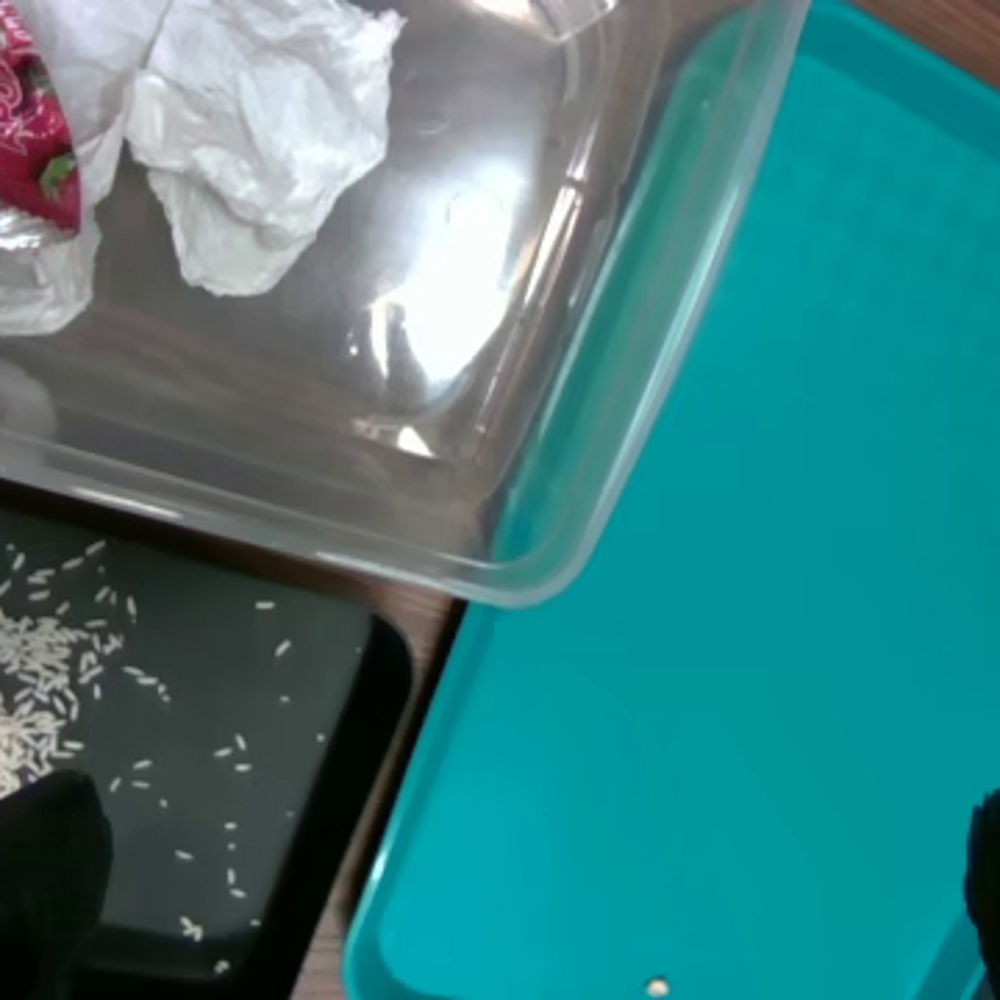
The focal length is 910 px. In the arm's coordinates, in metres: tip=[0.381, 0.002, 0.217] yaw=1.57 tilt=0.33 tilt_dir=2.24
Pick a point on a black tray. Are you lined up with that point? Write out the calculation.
Black tray: at (312, 698)
Going straight down, the gripper lands at: (366, 445)
Error right in the image ≈ -0.023 m
Error up in the image ≈ -0.091 m
Image right, in the arm's axes = (cos(yaw), sin(yaw)) = (cos(1.57), sin(1.57)) = (0.001, 1.000)
Image up, in the arm's axes = (-sin(yaw), cos(yaw)) = (-1.000, 0.001)
Move = error right × image right + error up × image up = -0.023 × (0.001, 1.000) + (-0.091) × (-1.000, 0.001) = (0.091, -0.023) m
Target = tip + move = (0.381, 0.002) + (0.091, -0.023) = (0.472, -0.021) m
Length of the move = √(0.091² + (-0.023)²) = 0.094 m
Lined up (within 0.02 m)? 0.094 ≥ 0.02, so no
